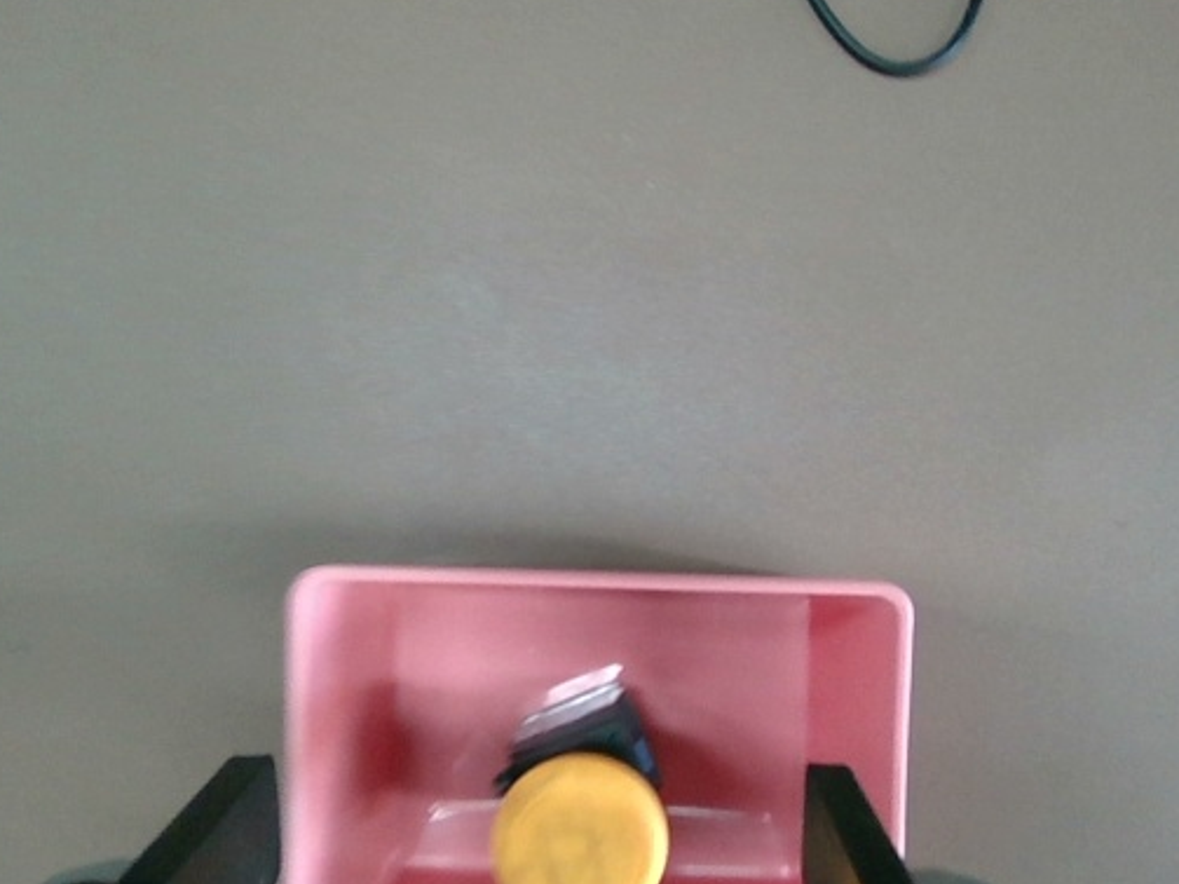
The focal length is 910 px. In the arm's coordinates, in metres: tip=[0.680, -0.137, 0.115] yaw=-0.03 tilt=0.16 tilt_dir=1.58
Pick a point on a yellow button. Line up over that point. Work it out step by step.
Yellow button: at (582, 840)
Going straight down, the gripper lands at: (572, 668)
Gap right in the picture ≈ 0.005 m
Gap up in the picture ≈ -0.022 m
Picture right, in the arm's axes = (cos(yaw), sin(yaw)) = (cos(-0.03), sin(-0.03)) = (1.000, -0.030)
Picture up, in the arm's axes = (-sin(yaw), cos(yaw)) = (0.030, 1.000)
Move = gap right × picture right + gap up × picture up = 0.005 × (1.000, -0.030) + (-0.022) × (0.030, 1.000) = (0.004, -0.022) m
Goal = tip + move = (0.680, -0.137) + (0.004, -0.022) = (0.684, -0.159) m
Length of the move = √(0.004² + (-0.022)²) = 0.022 m
Lined up already (within 0.02 m)? 0.022 ≥ 0.02, so no
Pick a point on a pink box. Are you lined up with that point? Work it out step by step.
Pink box: at (861, 667)
Going straight down, the gripper lands at: (572, 668)
Gap right in the picture ≈ 0.076 m
Gap up in the picture ≈ 0.006 m
Picture right, in the arm's axes = (cos(yaw), sin(yaw)) = (cos(-0.03), sin(-0.03)) = (1.000, -0.030)
Picture up, in the arm's axes = (-sin(yaw), cos(yaw)) = (0.030, 1.000)
Move = gap right × picture right + gap up × picture up = 0.076 × (1.000, -0.030) + 0.006 × (0.030, 1.000) = (0.076, 0.004) m
Goal = tip + move = (0.680, -0.137) + (0.076, 0.004) = (0.756, -0.133) m
Length of the move = √(0.076² + 0.004²) = 0.076 m
Lined up (within 0.02 m)? 0.076 ≥ 0.02, so no
